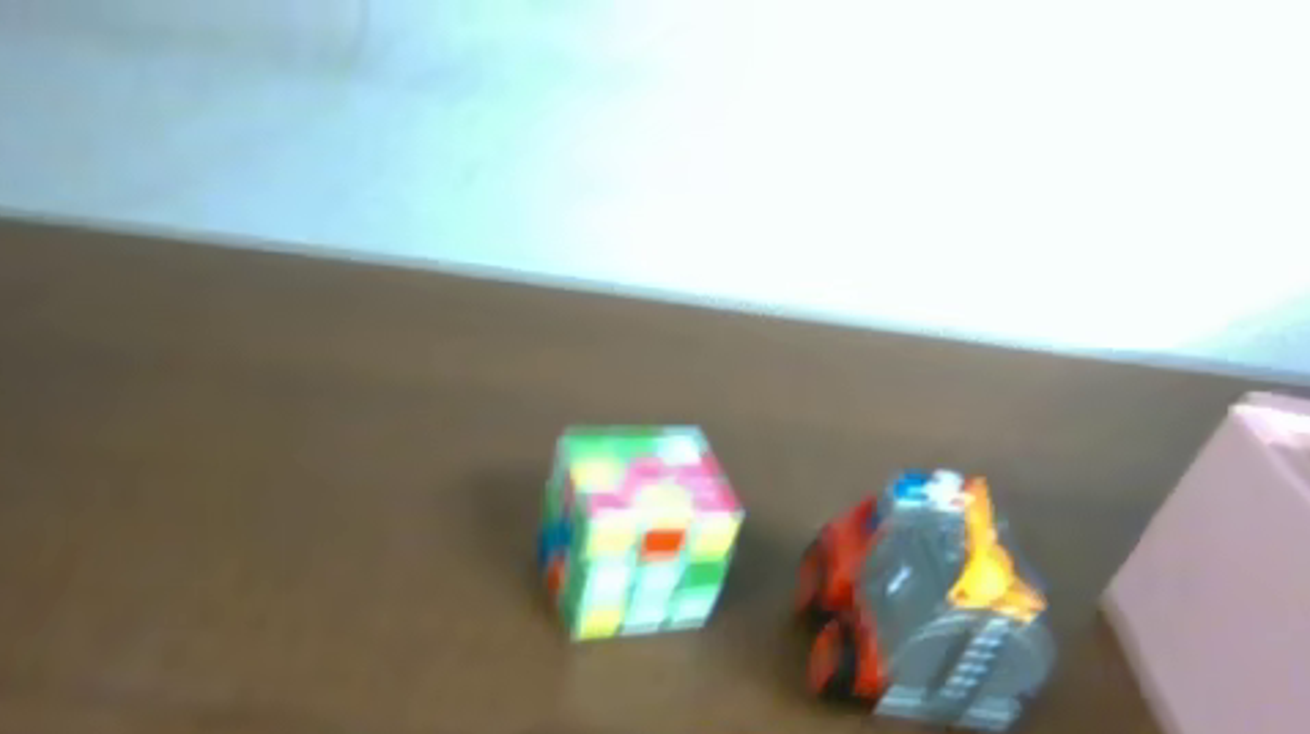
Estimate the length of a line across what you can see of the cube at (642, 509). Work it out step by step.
Physical size ≈ 8.2 cm
Edges: (642, 425), (642, 634)
Size in pixels = 634 - 425 = 209 px
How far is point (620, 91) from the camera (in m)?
0.53
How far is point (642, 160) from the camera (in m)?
0.56
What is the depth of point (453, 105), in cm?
54.7
